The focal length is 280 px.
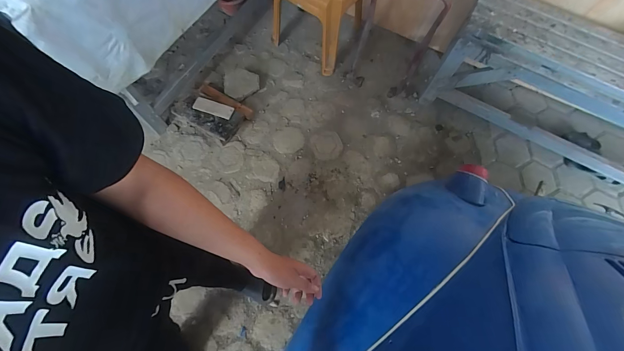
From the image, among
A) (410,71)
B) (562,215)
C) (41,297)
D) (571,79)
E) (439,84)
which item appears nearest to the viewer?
(41,297)

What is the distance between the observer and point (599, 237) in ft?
2.663

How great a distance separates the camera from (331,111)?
1.609 meters

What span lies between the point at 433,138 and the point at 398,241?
41.40 inches

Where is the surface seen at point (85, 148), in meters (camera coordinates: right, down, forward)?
(-0.213, -0.026, 0.262)

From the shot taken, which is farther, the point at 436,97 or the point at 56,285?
the point at 436,97

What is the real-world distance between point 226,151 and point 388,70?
107.6cm

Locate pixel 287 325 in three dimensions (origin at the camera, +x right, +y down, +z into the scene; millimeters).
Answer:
(-109, 680, 1261)

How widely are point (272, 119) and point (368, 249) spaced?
108.0 cm

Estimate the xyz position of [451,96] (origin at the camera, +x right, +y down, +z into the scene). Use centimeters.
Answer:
(74.0, -42.0, 148.2)

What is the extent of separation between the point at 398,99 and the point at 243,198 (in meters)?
1.031

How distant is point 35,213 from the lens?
226 mm

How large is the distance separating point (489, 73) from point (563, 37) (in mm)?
268

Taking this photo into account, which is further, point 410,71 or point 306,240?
point 410,71

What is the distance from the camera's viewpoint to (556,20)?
3.755ft

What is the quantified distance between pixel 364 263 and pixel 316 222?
749 mm

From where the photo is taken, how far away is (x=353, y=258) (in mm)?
700

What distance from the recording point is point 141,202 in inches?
16.24

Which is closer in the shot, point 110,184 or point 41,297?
point 41,297

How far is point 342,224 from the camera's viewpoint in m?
1.415

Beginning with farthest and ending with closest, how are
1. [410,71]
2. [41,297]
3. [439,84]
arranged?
[410,71] → [439,84] → [41,297]

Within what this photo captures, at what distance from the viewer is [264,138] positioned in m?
1.546

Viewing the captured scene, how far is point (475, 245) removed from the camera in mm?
683
